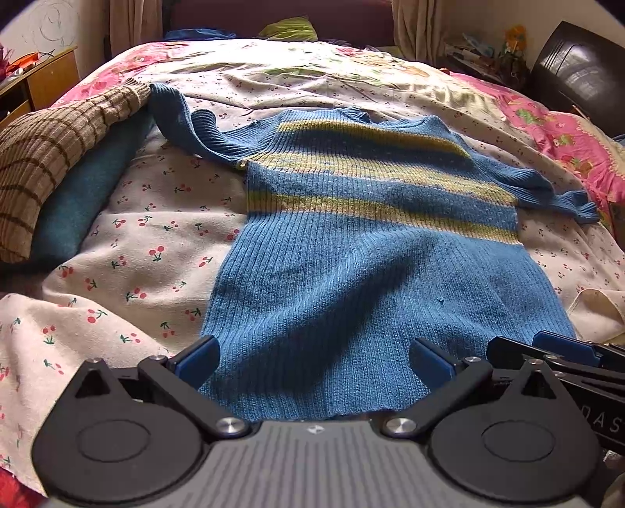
1. How much farther away does the point at (x=459, y=52) sit than the cherry-print bedsheet at (x=156, y=235)?
approx. 1.067 m
2. What depth would a depth sensor at the camera report for the point at (x=130, y=294)?
approx. 0.198 m
3. I want to know how far the dark teal pillow at (x=90, y=195) is from the camera.
approx. 0.232 m
4. What distance separates the dark teal pillow at (x=90, y=195) from the point at (x=394, y=195)?
approx. 0.328 m
5. The point at (x=394, y=195) or the point at (x=294, y=400), which one's closer?
the point at (x=294, y=400)
6. For the point at (x=402, y=175) and the point at (x=341, y=63), which is farther from the camera?
the point at (x=341, y=63)
7. Find the depth of the point at (x=464, y=45).
approx. 1.311 m
8. distance from the point at (x=402, y=175) to the cherry-print bedsheet at (x=156, y=235)?
approx. 0.273 m
